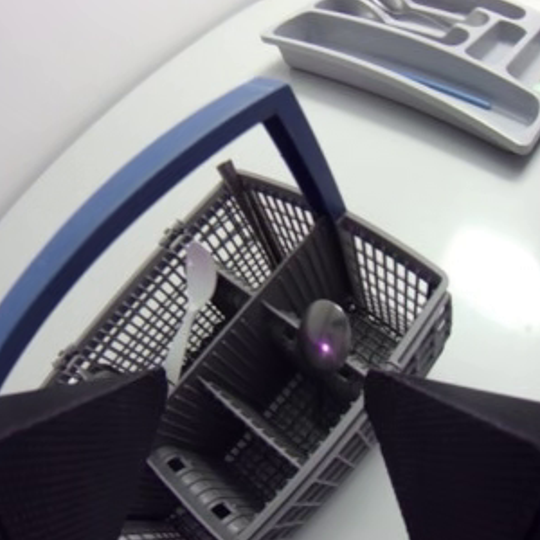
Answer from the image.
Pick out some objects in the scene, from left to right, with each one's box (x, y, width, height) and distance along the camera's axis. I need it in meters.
metal spoon: [164, 241, 54, 142], 0.224 m
metal spoon: [297, 299, 54, 74], 0.172 m

